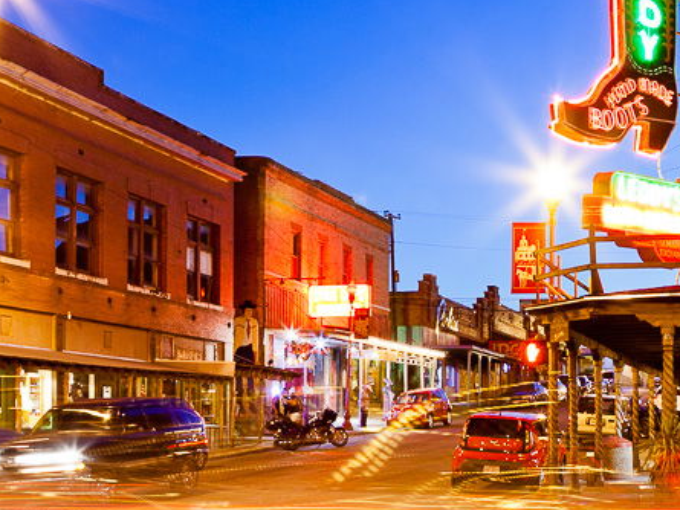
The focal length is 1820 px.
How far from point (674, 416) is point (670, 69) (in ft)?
18.5

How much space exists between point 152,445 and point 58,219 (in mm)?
18310

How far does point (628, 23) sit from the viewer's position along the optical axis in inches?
1107

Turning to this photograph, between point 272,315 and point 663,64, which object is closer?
point 663,64

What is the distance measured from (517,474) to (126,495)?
8077 millimetres

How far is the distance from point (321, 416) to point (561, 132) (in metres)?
34.4

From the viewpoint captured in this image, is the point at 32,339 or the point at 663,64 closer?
the point at 663,64

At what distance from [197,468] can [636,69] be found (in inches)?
518

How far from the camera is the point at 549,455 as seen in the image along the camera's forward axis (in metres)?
32.6

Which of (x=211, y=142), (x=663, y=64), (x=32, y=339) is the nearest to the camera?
(x=663, y=64)

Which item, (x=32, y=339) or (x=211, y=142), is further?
(x=211, y=142)

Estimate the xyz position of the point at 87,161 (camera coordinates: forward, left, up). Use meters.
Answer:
(53.94, 7.44, 2.78)

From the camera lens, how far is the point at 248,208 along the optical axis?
71.8 meters

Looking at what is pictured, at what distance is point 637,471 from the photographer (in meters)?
35.2

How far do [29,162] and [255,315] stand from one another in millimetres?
20820

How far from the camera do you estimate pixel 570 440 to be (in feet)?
103

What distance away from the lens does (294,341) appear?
245 ft

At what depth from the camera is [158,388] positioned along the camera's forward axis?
5926 centimetres

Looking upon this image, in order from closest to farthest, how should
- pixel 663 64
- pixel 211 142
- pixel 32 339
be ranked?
1. pixel 663 64
2. pixel 32 339
3. pixel 211 142

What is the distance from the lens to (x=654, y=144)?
1129 inches

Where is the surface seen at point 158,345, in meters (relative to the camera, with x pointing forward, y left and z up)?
(59.21, 5.86, -2.92)

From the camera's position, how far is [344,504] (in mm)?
29463

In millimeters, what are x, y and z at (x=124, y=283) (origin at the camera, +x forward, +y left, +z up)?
(56009, 6581, -851)
